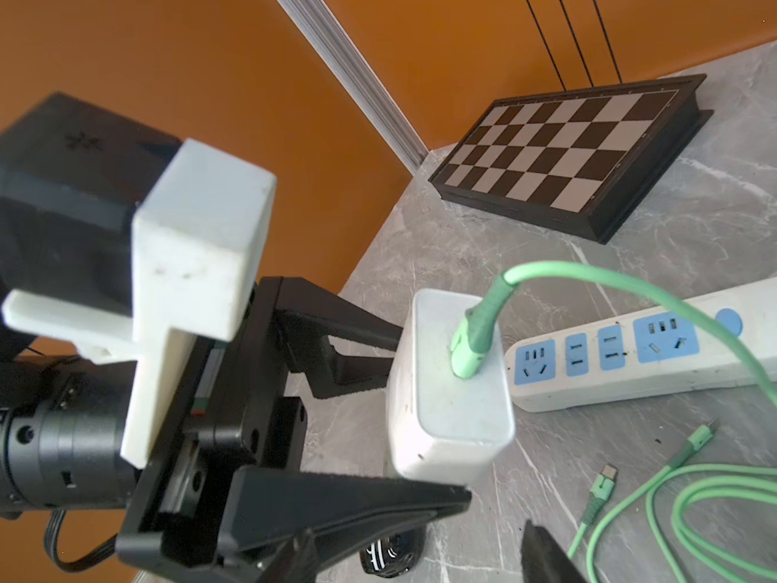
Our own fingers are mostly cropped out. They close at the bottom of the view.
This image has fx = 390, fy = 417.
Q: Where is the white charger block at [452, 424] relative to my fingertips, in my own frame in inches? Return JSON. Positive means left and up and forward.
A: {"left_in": -0.3, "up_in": 0.6, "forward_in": 1.0}
